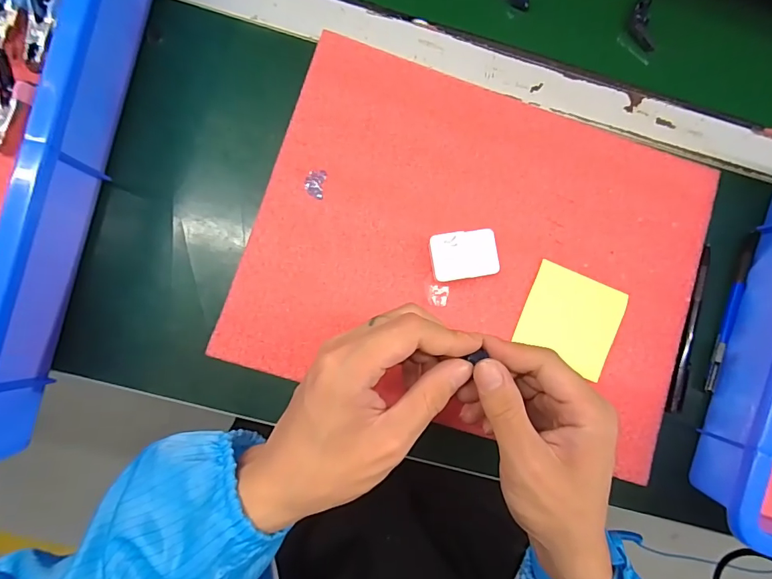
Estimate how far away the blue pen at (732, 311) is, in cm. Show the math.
Opposite edges: (754, 231), (706, 392)
Actual span across the view ~ 14.1 cm
Apparent span = sqrt((754 - 706)**2 + (392 - 231)**2) = 168 px
Focal length ~ 440 px
Distance from the camera = focal length * actual span / apparent span = 440 * 14.1 / 168 = 36.9 cm
